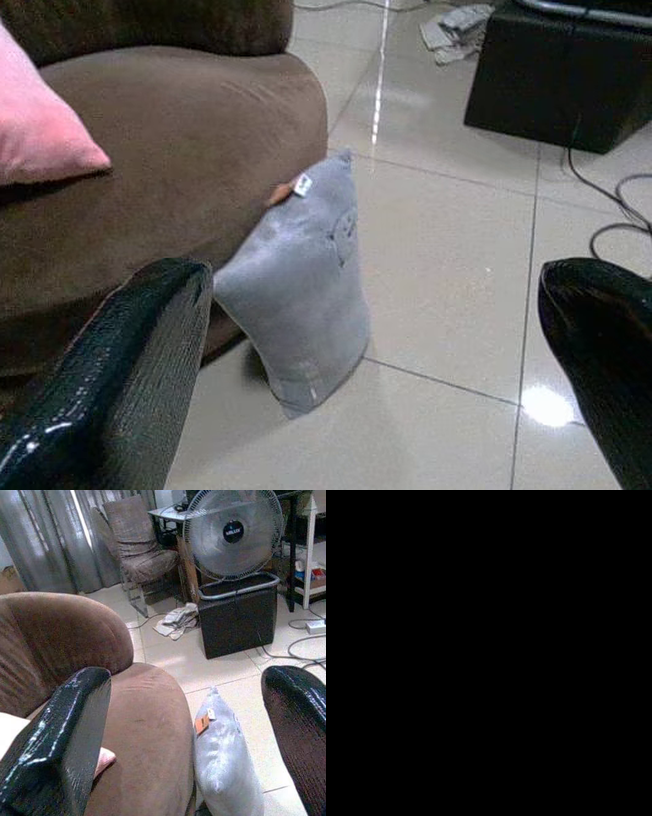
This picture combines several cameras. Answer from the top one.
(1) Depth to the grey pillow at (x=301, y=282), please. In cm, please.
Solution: About 59.5 cm
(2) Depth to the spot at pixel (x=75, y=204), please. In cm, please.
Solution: About 59.0 cm
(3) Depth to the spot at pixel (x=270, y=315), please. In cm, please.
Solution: About 59.5 cm
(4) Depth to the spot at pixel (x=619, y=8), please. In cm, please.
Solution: About 102.8 cm
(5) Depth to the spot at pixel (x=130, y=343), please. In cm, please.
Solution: About 6.7 cm
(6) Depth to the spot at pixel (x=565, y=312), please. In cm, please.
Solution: About 9.0 cm
